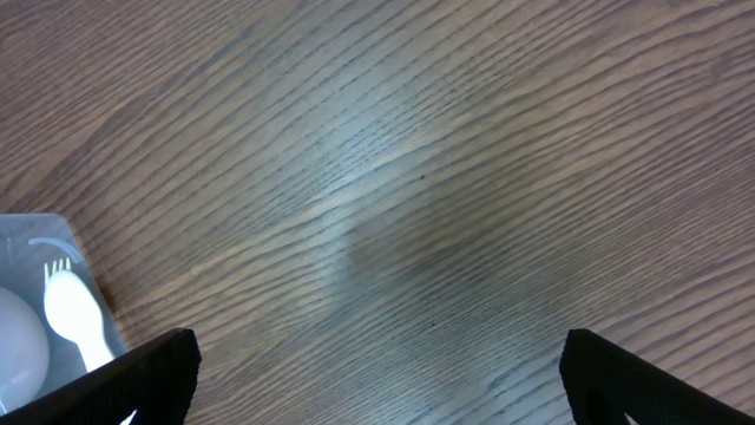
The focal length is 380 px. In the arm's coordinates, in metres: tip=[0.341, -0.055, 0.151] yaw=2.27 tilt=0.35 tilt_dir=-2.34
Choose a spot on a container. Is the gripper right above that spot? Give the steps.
Container: at (34, 236)
Spot straight below the gripper: (384, 245)
Error right in the picture: about -0.247 m
Error up in the picture: about 0.003 m
Picture right, in the arm's axes = (cos(yaw), sin(yaw)) = (cos(2.27), sin(2.27)) = (-0.644, 0.765)
Picture up, in the arm's axes = (-sin(yaw), cos(yaw)) = (-0.765, -0.644)
Move = error right * picture right + error up * picture up = -0.247 * (-0.644, 0.765) + 0.003 * (-0.765, -0.644) = (0.157, -0.191) m
Target = tip + move = (0.341, -0.055) + (0.157, -0.191) = (0.498, -0.246) m
Distance to move = sqrt(0.157^2 + (-0.191)^2) = 0.247 m
Lined up (within 0.02 m)? 0.247 >= 0.02, so no
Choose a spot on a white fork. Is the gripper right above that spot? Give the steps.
White fork: at (77, 313)
Spot straight below the gripper: (384, 245)
Error right in the picture: about -0.207 m
Error up in the picture: about -0.047 m
Picture right, in the arm's axes = (cos(yaw), sin(yaw)) = (cos(2.27), sin(2.27)) = (-0.644, 0.765)
Picture up, in the arm's axes = (-sin(yaw), cos(yaw)) = (-0.765, -0.644)
Move = error right * picture right + error up * picture up = -0.207 * (-0.644, 0.765) + (-0.047) * (-0.765, -0.644) = (0.169, -0.128) m
Target = tip + move = (0.341, -0.055) + (0.169, -0.128) = (0.510, -0.183) m
Distance to move = sqrt(0.169^2 + (-0.128)^2) = 0.212 m
Lined up (within 0.02 m)? 0.212 >= 0.02, so no
